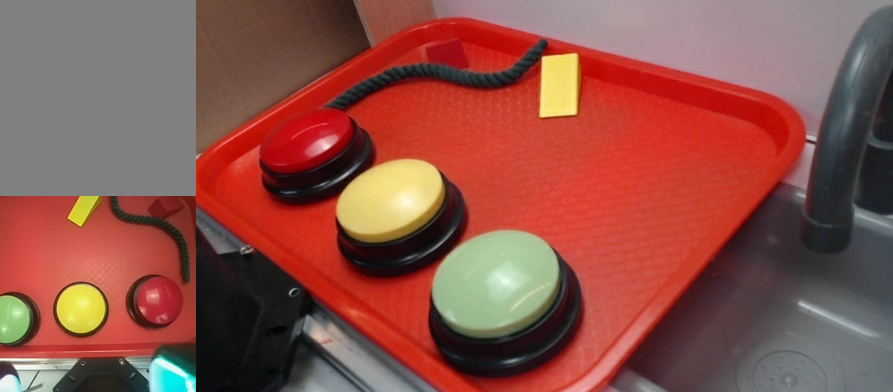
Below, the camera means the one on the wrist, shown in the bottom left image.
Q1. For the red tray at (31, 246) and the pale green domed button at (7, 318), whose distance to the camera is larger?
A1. My answer is the red tray.

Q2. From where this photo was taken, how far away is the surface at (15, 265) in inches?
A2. It's about 11.6 in away.

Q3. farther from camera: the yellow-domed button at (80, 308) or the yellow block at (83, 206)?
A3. The yellow block, it's more distant.

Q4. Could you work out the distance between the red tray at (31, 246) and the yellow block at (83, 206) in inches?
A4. They're about 4.4 in apart.

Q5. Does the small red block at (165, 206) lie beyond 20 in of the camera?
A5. No.

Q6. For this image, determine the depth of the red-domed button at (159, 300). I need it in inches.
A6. Maybe 10.6 in.

